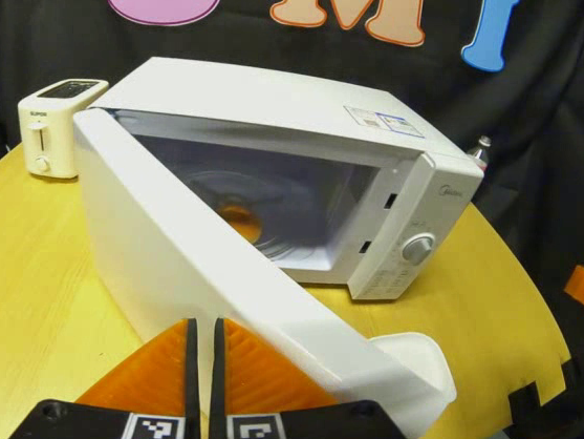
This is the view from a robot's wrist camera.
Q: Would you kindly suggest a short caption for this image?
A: Gripper at an open microwave
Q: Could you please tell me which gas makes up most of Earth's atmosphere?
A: Nitrogen
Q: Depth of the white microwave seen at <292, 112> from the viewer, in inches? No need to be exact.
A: 12 inches
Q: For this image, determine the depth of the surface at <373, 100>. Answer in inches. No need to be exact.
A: 17 inches
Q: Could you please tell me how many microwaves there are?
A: There is one microwave.
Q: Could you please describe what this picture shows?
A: A gripper with orange fingers is in front of a white microwave with its door open, on a yellow table with a small appliance behind it and a black cloth backdrop.
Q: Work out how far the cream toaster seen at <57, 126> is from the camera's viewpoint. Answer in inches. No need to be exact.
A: 17 inches
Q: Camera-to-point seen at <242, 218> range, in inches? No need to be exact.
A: 17 inches
